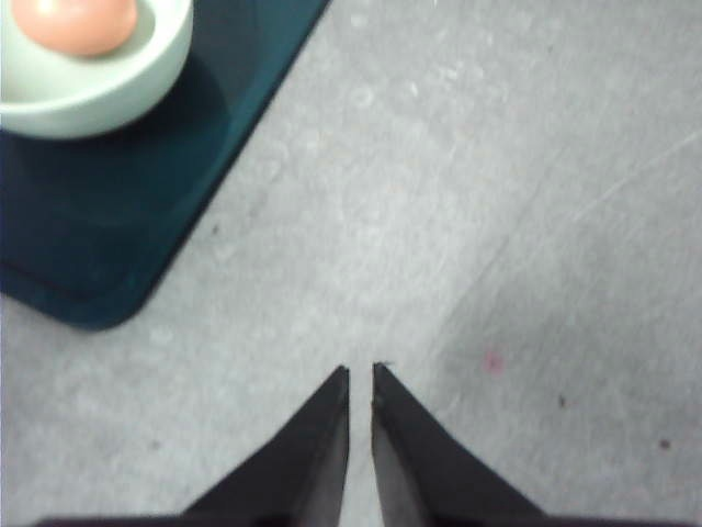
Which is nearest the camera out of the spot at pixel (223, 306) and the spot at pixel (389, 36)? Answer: The spot at pixel (223, 306) is in front.
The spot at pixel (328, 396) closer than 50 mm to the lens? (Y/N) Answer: N
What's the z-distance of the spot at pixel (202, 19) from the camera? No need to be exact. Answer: It's 302 mm away.
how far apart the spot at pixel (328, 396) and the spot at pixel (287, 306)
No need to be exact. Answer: 149 mm
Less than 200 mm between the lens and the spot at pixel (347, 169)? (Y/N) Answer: N
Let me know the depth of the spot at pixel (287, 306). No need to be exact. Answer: It's 251 mm away.
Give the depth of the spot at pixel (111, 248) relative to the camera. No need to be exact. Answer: 249 mm or so.
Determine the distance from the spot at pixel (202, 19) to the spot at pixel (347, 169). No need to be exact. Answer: Best guess: 131 mm.
